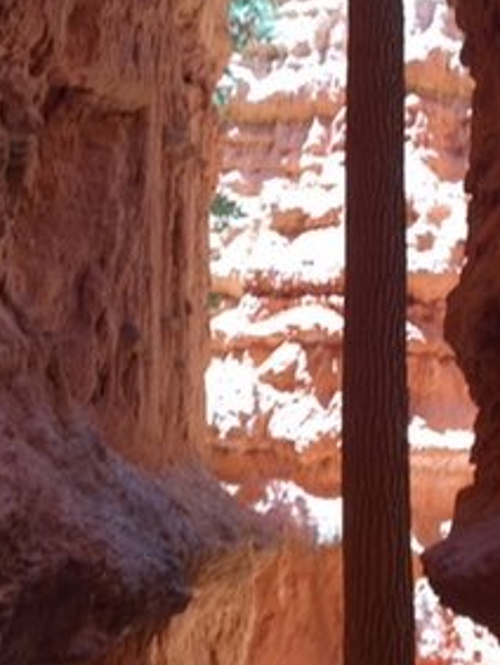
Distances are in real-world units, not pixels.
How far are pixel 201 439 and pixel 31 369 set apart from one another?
4473mm

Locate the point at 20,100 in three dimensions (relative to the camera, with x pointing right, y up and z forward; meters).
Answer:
(-0.82, 0.83, 4.48)

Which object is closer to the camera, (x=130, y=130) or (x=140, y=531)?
(x=140, y=531)

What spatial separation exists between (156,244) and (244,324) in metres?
9.98

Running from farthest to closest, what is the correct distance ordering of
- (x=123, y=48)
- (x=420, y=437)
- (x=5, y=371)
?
(x=420, y=437), (x=123, y=48), (x=5, y=371)

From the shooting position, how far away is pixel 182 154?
827 centimetres

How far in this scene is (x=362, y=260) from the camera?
18.5 feet

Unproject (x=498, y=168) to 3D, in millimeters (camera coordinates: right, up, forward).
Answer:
(951, 627, 4720)

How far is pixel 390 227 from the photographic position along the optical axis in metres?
5.67

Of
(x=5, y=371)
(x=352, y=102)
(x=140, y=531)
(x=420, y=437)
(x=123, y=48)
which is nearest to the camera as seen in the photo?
(x=5, y=371)

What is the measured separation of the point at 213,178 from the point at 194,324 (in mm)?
1372

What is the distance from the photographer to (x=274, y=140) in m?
19.2

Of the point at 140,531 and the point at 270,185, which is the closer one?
the point at 140,531

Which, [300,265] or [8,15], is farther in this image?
[300,265]

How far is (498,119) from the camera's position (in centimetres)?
481

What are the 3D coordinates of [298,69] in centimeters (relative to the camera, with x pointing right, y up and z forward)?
(76, 415, 1962)

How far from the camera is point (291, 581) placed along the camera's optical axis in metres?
15.9

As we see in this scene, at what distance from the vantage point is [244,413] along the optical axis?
16.8m

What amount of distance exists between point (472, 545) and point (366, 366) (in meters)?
1.71

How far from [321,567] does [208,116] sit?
321 inches

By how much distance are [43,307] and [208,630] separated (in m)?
3.21

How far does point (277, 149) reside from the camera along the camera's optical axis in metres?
19.2

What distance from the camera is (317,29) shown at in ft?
65.1
